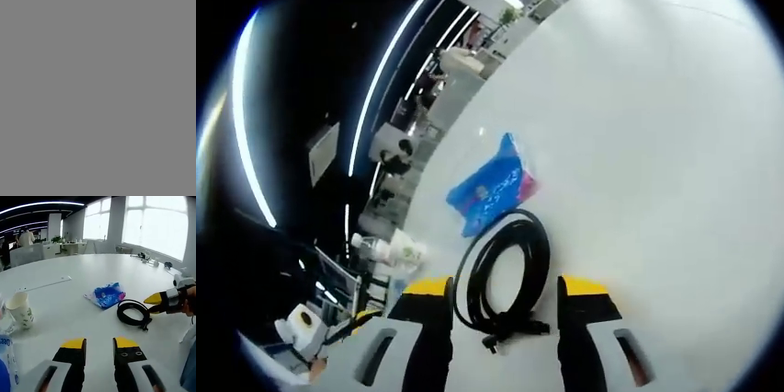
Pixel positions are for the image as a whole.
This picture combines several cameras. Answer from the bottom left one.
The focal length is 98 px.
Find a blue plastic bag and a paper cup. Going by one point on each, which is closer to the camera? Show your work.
Blue plastic bag: pixel (106, 295), depth ≈ 35.1 cm
Paper cup: pixel (21, 311), depth ≈ 16.5 cm
Depths: 16.5 < 35.1
Answer: paper cup
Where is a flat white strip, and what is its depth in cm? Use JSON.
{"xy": [44, 285], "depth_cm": 39.8}
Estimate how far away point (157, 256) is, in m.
1.80
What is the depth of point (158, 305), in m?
0.26
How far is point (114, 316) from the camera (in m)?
0.28
